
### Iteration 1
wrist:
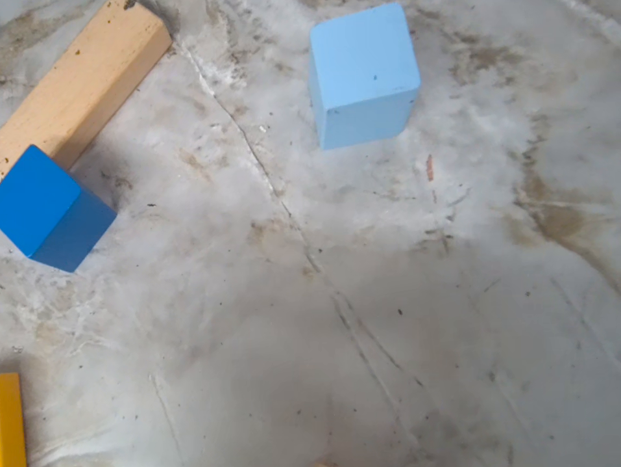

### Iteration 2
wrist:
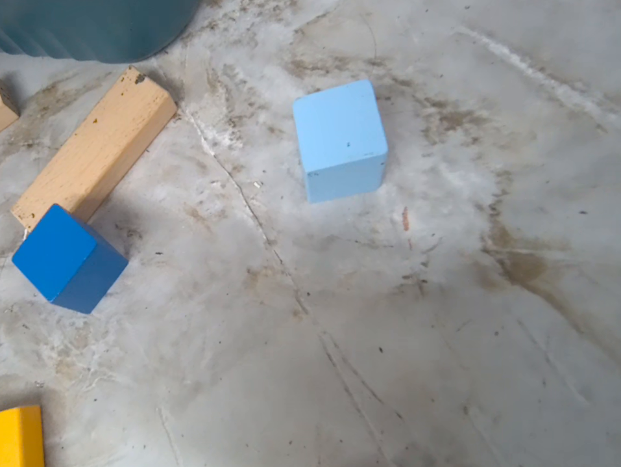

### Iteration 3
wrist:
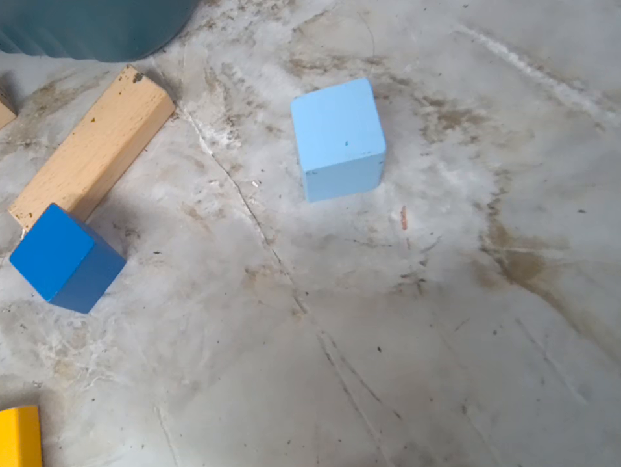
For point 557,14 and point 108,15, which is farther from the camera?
Point 557,14.

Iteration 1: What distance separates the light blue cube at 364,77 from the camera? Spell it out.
Fifteen centimetres.

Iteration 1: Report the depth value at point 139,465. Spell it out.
Fourteen centimetres.

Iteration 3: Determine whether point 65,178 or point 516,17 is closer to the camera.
Point 65,178.

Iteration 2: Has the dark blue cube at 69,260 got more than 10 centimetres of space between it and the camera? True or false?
True.

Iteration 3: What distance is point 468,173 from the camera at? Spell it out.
Nineteen centimetres.

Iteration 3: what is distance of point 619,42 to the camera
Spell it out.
Twenty-one centimetres.

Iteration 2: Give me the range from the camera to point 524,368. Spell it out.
Seventeen centimetres.

